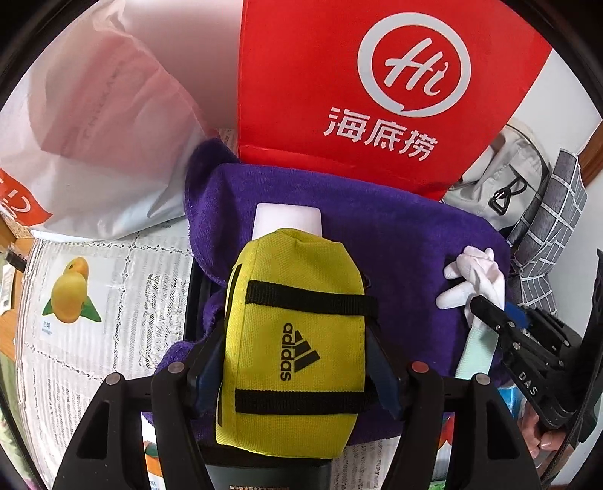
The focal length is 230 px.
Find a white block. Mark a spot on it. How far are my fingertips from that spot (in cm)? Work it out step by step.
Where the fingertips would meet: pixel (297, 322), depth ≈ 13.1 cm
White block: pixel (288, 219), depth ≈ 16.5 cm
Forward = object depth - fingertip depth = 16.5 - 13.1 = 3.4 cm
Right of the fingertips ≈ -0.6 cm
Down from the fingertips ≈ -6.6 cm
Distance = √(forward² + right² + down²) = √(3.4² + (-0.6)² + (-6.6)²) = 7.4 cm
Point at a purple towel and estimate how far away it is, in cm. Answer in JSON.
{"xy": [396, 256], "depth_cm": 21.2}
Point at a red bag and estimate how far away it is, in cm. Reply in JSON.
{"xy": [358, 94], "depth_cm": 12.2}
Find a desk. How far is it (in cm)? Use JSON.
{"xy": [113, 302], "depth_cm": 14.7}
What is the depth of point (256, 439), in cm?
7.7
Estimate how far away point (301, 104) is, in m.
0.133
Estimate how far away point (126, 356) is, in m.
0.134
